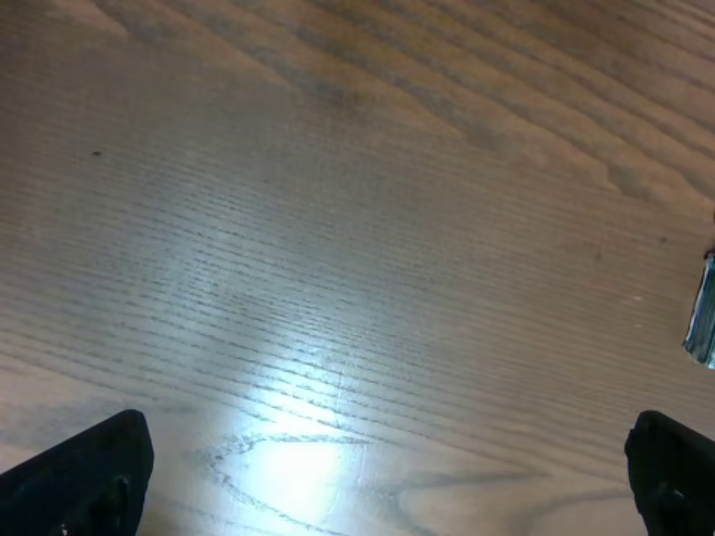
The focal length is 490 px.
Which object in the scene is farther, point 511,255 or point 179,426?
point 179,426

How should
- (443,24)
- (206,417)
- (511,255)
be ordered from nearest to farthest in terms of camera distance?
(443,24) → (511,255) → (206,417)

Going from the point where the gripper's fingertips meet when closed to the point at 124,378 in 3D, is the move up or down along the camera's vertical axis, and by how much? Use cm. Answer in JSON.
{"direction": "down", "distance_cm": 2.8}

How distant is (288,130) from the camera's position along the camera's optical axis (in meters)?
0.24

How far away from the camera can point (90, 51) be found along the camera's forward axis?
0.22 m

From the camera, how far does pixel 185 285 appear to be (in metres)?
0.26

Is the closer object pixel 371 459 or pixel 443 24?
pixel 443 24

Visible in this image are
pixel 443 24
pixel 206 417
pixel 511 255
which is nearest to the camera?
pixel 443 24

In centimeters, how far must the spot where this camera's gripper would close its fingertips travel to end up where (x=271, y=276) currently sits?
17.4

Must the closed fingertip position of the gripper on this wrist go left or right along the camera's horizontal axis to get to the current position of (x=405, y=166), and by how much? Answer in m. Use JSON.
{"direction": "right", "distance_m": 0.020}

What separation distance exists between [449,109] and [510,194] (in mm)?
55

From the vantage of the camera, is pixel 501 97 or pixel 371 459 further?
pixel 371 459

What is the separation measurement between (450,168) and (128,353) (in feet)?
0.65

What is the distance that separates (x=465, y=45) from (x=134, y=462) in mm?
217

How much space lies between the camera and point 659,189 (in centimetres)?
25.2

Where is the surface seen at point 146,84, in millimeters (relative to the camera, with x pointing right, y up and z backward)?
(-97, 85, -229)

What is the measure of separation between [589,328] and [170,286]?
0.24 metres

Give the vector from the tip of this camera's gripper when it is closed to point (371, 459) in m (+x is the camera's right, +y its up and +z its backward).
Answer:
(0.004, -0.084, -0.202)

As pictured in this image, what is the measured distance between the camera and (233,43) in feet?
0.74

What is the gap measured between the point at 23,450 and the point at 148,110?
208mm

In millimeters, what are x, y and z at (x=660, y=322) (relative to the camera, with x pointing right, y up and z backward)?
(181, -32, -276)

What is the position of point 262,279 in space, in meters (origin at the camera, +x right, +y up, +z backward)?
(-0.050, -0.006, -0.259)

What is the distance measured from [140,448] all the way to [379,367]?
0.19 m

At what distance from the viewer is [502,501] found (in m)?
0.31

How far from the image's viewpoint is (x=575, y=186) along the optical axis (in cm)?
25.0

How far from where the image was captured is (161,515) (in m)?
0.30

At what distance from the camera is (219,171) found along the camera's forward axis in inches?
9.53
